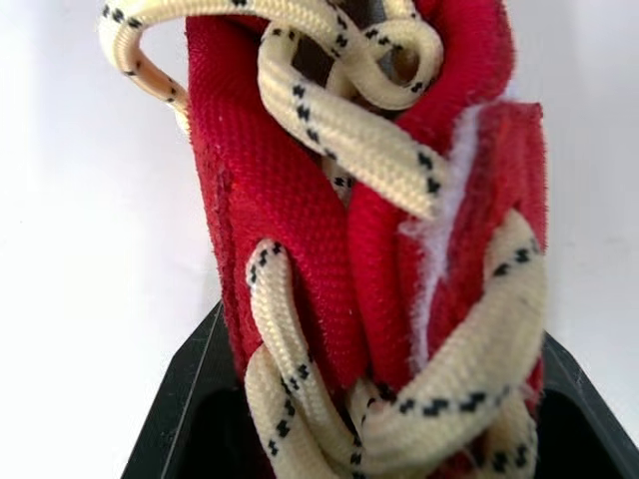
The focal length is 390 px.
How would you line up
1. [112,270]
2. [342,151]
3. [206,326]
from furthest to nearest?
[112,270] → [206,326] → [342,151]

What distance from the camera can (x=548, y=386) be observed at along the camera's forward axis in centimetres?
6.6

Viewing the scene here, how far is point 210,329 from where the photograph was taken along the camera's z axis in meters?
0.07

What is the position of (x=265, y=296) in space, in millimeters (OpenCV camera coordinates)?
(-8, 8, 57)

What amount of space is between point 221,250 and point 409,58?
0.146ft

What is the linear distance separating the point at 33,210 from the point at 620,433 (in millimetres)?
143

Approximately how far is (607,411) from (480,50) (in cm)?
6.2

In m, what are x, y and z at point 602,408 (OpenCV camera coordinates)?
(0.047, 0.028, 0.065)

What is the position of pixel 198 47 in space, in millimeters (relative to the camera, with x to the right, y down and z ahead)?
(-20, -31, 62)

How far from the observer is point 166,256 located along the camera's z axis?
103 mm

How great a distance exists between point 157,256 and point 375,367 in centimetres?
7.0

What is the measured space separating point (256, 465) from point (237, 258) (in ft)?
0.11

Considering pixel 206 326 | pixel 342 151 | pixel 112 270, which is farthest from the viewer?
pixel 112 270

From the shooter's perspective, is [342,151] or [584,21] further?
[584,21]

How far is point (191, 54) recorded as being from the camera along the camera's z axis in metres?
0.06

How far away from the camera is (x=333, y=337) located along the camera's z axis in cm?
5.7

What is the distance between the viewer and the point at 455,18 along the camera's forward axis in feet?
0.20

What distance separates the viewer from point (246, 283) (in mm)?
61

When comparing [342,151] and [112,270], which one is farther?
[112,270]

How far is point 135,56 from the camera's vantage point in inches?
2.80

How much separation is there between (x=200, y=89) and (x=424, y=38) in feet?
0.12

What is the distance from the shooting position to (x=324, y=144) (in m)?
0.05

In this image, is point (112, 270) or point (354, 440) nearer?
point (354, 440)
